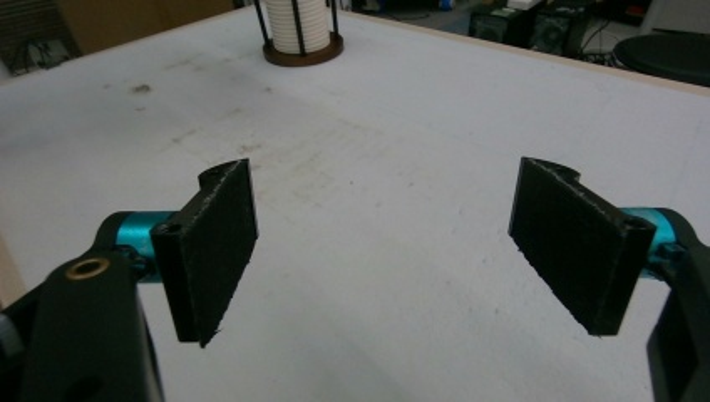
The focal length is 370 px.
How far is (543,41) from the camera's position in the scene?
152.7cm

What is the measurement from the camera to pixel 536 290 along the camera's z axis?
19.9 centimetres

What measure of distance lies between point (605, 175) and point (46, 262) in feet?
1.288

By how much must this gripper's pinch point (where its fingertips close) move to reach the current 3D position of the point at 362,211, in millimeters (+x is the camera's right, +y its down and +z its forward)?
(-3, 1, 141)

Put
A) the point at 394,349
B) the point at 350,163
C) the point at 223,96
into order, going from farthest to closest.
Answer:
the point at 223,96 > the point at 350,163 > the point at 394,349

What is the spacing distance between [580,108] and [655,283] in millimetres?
197

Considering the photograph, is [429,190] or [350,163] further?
[350,163]

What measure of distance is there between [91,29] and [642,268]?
74.31 inches

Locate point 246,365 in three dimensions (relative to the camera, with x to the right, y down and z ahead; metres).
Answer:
(-0.053, 0.082, 0.179)

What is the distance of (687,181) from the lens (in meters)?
0.255

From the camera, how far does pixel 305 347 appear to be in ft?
0.603

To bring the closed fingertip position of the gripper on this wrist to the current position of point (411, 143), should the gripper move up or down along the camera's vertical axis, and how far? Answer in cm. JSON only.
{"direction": "up", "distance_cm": 5.5}

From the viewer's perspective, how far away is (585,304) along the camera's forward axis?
8.0 centimetres

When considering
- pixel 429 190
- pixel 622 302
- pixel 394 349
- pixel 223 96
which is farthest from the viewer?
pixel 223 96

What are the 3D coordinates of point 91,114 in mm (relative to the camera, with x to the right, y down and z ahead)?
(-282, -92, 387)

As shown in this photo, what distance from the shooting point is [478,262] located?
216 millimetres

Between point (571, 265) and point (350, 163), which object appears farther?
point (350, 163)

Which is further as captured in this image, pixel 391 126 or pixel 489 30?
pixel 489 30

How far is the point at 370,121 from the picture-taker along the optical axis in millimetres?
340

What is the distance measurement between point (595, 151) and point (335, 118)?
22.2 centimetres

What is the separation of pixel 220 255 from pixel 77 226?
0.241 meters

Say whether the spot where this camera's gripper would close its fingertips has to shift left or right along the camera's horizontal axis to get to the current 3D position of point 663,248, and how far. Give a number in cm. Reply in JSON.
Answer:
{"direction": "right", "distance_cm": 5.5}

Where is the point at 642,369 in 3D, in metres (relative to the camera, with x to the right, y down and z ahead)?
(0.132, 0.078, 0.166)

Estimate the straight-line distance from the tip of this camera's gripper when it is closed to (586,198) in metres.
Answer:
0.054

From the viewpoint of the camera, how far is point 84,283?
6.3 cm

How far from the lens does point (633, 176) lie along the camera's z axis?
10.33 inches

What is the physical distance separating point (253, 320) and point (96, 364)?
156 mm
